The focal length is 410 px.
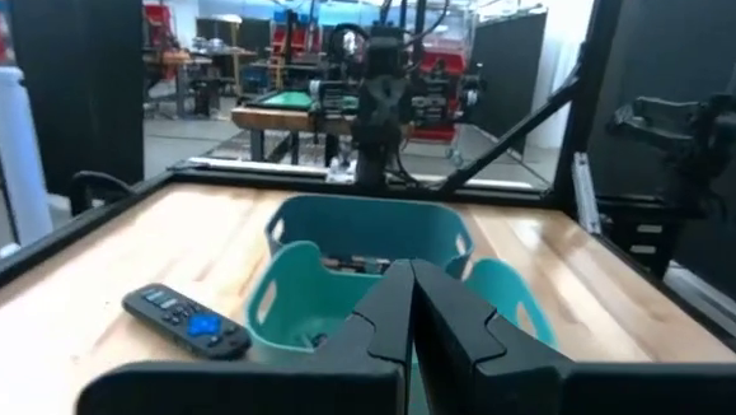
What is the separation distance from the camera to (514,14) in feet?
14.352

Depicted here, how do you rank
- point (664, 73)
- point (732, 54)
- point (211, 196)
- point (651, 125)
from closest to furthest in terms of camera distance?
point (211, 196) → point (651, 125) → point (732, 54) → point (664, 73)

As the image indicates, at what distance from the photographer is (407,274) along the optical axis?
0.311 feet

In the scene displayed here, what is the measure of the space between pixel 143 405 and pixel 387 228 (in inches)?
18.73

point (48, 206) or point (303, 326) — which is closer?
point (303, 326)

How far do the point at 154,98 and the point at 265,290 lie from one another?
5008 mm

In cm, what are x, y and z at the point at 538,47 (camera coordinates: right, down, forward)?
(173.1, -161.9, 412.2)

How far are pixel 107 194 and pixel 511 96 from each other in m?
4.479

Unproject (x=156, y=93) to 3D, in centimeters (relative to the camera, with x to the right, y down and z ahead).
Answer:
(-233.8, -126.2, 460.3)

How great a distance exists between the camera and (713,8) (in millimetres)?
2177

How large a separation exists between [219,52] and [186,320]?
475.4 centimetres

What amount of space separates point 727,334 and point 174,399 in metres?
0.553

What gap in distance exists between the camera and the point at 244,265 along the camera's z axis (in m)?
0.495

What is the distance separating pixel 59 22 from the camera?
84.18 inches

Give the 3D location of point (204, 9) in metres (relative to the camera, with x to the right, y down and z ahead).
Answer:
(-1.799, -2.172, 4.546)

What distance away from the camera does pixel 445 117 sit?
0.597 metres

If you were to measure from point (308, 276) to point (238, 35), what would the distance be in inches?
188.31

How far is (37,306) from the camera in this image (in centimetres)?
39.5

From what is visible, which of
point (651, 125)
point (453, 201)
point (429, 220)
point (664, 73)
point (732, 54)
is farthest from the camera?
point (664, 73)

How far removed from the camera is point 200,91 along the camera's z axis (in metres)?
4.621

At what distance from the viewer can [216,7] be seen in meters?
4.527

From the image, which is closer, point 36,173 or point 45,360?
point 45,360

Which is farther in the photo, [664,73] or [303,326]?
[664,73]
